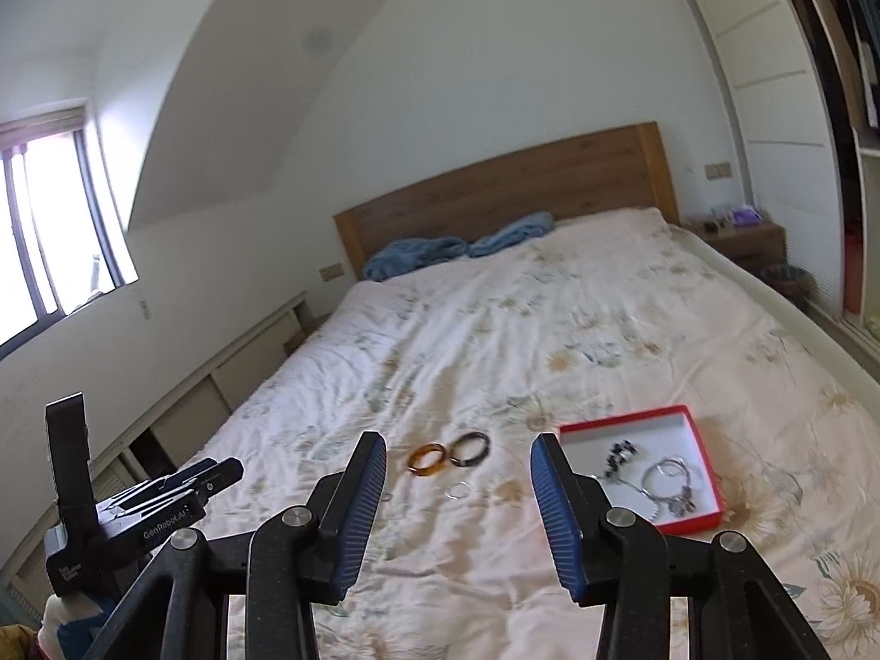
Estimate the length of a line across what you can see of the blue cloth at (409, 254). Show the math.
Physical span ≈ 50.4 cm
Opposite edges: (362, 269), (461, 238)
Apparent span = √((461 − 362)² + (269 − 238)²) = 104 px
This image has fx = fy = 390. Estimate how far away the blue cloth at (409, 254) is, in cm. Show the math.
Distance = focal length × physical span ÷ apparent span = 390 × 50.4 ÷ 104 = 189.0 cm
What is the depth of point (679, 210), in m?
1.80
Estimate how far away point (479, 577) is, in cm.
43.3
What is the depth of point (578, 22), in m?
1.47
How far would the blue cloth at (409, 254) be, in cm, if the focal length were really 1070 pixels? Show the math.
Distance = focal length × physical span ÷ apparent span = 1070 × 50.4 ÷ 104 = 518.5 cm
